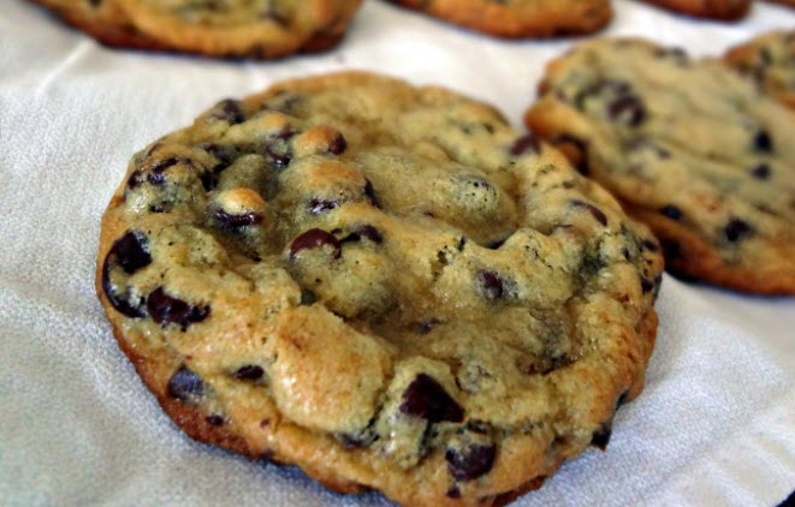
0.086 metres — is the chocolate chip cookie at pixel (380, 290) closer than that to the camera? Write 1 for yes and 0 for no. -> 0
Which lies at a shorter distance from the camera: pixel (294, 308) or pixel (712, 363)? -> Pixel (294, 308).
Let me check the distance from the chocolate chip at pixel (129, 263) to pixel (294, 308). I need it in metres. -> Roughly 0.028 metres.
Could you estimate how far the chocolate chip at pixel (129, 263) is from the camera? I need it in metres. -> Roughly 0.190 metres.
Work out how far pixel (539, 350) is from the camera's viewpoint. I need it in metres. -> Roughly 0.193 metres.
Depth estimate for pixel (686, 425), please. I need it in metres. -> Roughly 0.205 metres.
